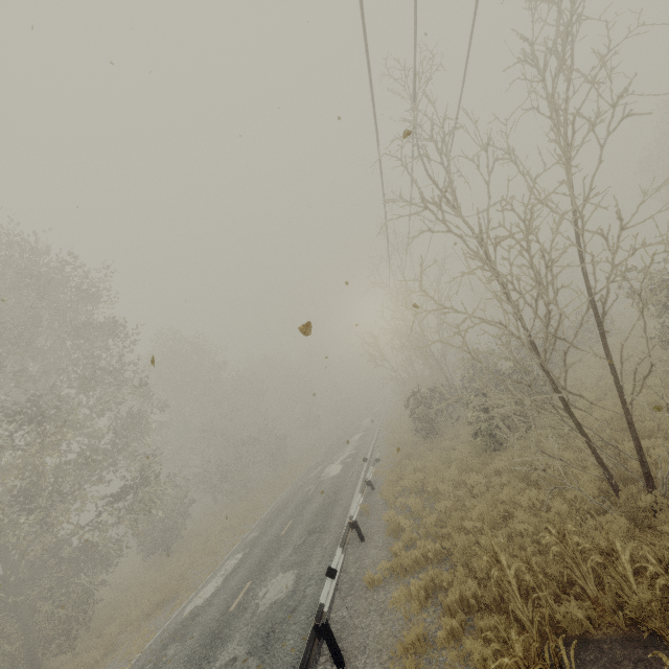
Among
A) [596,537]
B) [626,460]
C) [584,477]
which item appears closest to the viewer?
[596,537]

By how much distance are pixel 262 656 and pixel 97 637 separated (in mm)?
13396

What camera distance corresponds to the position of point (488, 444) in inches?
527

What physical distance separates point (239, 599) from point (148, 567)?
15522 millimetres

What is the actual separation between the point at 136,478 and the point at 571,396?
20630 millimetres

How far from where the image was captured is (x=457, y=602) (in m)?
6.73

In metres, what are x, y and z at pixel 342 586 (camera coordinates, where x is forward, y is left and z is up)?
(9.48, -0.22, -7.16)

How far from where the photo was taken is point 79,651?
13852 millimetres

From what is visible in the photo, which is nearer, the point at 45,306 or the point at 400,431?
the point at 45,306

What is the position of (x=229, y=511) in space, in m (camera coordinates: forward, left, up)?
(28.02, 8.80, -14.84)

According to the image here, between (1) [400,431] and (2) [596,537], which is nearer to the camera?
(2) [596,537]

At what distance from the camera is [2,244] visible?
606 inches

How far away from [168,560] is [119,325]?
15.8 metres

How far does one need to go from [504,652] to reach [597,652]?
151 centimetres

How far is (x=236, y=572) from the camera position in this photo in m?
13.8

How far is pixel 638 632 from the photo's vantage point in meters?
5.00

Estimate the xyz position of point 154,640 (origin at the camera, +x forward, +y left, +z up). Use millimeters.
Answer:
(11586, 6246, -10590)

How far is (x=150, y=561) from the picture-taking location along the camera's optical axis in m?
23.5

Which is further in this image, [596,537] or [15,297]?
[15,297]

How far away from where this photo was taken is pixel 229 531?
74.0 feet

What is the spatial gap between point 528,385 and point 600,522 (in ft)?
10.0

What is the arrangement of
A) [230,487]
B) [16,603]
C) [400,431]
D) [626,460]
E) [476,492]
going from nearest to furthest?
[626,460], [476,492], [16,603], [400,431], [230,487]

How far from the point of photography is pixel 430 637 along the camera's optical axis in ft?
21.2
